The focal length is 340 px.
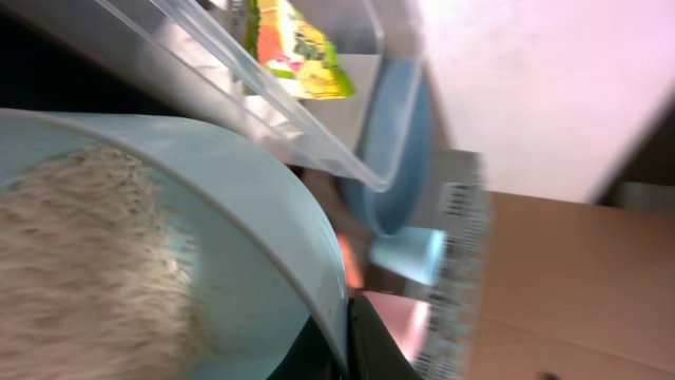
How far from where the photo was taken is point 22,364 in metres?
0.106

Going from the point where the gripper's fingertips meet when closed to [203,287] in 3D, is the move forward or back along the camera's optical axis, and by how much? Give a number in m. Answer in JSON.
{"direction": "forward", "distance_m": 0.037}

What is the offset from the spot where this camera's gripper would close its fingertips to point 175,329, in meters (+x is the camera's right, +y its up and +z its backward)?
(-0.062, -0.019, -0.034)

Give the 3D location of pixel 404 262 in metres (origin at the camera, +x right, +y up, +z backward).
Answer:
(0.084, -0.094, -0.453)

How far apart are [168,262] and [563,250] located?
1.177 meters

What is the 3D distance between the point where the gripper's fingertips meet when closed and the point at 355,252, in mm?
351

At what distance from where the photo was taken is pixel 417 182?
1.553 feet

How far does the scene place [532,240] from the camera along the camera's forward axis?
107.4cm

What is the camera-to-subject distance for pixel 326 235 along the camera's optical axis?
0.332ft

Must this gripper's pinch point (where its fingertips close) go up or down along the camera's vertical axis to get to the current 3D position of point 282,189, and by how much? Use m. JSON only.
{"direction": "up", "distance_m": 0.034}

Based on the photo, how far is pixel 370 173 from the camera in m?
0.209

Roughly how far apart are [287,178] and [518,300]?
114.2cm

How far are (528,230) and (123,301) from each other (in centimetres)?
118.2

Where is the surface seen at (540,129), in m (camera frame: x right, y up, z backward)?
(0.414, 0.128, -0.704)

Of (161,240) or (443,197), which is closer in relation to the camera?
(161,240)

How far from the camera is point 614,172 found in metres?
0.802

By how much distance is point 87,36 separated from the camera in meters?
0.146

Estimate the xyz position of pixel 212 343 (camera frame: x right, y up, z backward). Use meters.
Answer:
(-0.050, -0.059, -0.132)

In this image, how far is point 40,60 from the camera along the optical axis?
0.135m

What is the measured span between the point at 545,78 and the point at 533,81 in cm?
1.9

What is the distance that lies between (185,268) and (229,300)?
0.021m

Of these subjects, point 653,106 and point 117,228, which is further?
point 653,106

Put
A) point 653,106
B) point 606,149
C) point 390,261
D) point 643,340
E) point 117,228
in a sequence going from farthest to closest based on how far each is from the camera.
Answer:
point 643,340, point 606,149, point 653,106, point 390,261, point 117,228

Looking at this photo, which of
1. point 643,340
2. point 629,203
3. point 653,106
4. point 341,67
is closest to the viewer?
point 341,67

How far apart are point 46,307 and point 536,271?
3.875 feet

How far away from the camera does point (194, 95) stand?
19.0cm

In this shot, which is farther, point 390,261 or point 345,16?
point 390,261
